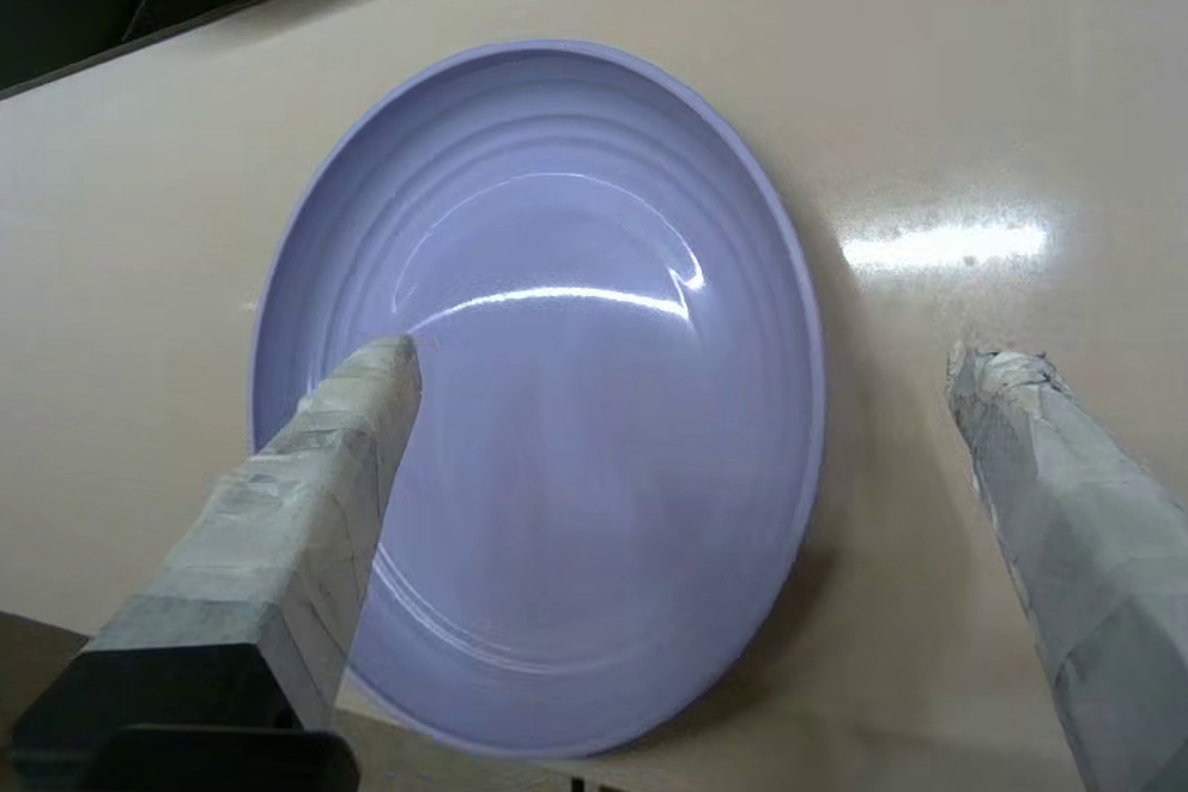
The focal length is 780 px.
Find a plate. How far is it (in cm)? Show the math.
Location: (543, 387)
Edges: (411, 82), (687, 706)
Apparent size = sqrt((687 - 411)^2 + (706 - 82)^2) = 682 px
Real size ≈ 18.8 cm
Distance from the camera = focal length * real size / apparent size = 780 * 18.8 / 682 = 21.5 cm
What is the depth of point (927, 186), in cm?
18.1
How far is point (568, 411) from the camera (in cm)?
22.6
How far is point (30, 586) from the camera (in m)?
0.372
